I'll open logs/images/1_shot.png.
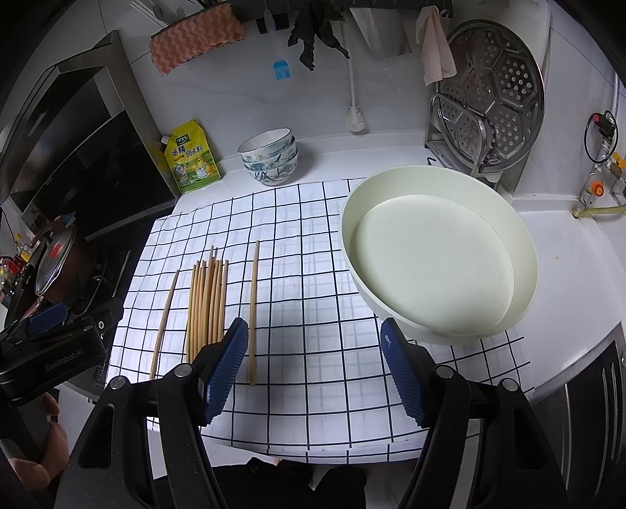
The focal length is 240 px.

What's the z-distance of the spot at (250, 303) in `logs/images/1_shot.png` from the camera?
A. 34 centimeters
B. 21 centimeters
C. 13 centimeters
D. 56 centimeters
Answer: A.
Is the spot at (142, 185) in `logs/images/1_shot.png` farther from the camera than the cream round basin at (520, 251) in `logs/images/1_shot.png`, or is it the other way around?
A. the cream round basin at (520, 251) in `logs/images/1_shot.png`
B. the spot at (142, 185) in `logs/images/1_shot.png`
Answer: B.
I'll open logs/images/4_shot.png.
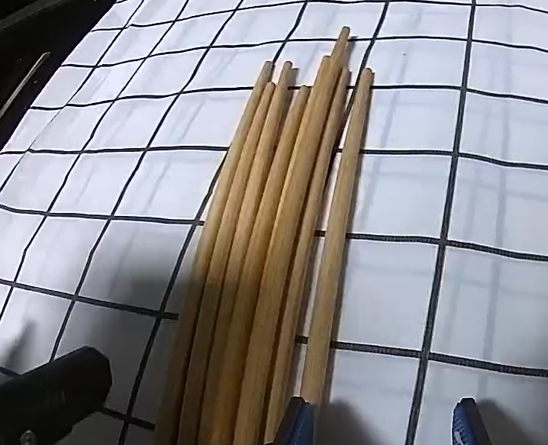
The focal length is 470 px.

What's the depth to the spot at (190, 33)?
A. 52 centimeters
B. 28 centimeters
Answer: B.
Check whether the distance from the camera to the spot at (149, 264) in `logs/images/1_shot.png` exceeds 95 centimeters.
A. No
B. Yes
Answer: A.
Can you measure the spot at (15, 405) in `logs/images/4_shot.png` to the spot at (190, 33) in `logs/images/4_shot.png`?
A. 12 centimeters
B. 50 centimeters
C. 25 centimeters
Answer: C.
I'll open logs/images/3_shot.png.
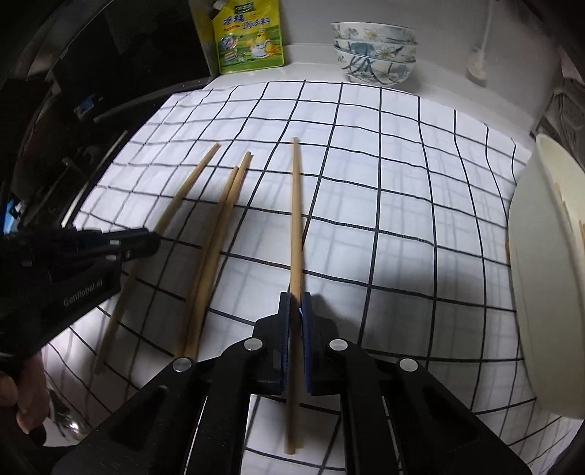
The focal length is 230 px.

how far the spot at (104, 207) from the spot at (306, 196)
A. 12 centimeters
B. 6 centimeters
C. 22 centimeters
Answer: C.
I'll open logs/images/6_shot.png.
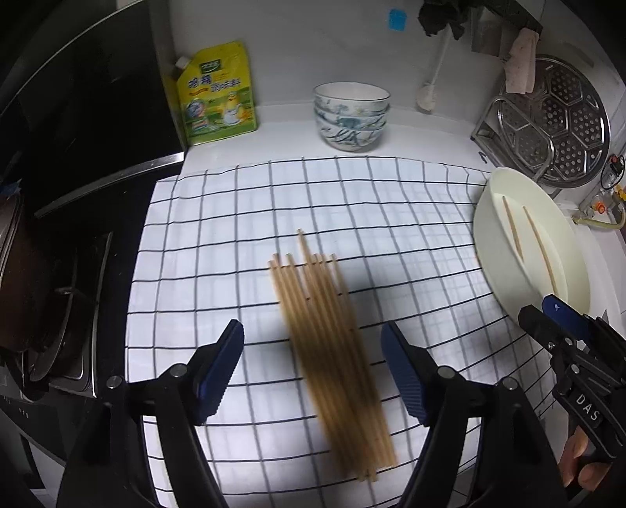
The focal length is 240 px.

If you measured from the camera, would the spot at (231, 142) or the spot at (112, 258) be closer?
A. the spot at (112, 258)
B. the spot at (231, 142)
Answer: A.
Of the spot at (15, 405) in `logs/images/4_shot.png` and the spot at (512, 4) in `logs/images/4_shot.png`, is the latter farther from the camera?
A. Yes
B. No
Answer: A.
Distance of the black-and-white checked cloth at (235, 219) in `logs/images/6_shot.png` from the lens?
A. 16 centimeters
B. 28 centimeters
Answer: B.
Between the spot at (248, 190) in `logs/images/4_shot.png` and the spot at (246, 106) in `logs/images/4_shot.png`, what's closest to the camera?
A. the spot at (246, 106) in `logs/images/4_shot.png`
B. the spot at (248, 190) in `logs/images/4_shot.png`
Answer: B.
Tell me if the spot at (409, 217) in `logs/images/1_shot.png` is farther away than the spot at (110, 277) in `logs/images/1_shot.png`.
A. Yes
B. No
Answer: B.
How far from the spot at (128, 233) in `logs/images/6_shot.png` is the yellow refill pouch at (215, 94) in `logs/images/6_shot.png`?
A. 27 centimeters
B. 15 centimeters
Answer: A.
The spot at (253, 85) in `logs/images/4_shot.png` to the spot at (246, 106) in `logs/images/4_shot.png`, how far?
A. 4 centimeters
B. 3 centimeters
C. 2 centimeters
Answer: C.
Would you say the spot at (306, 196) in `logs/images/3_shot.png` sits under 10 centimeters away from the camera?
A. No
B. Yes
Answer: A.
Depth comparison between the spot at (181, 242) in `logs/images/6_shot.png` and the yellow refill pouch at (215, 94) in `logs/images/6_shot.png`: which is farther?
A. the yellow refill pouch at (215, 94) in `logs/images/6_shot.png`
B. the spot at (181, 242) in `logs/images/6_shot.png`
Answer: A.
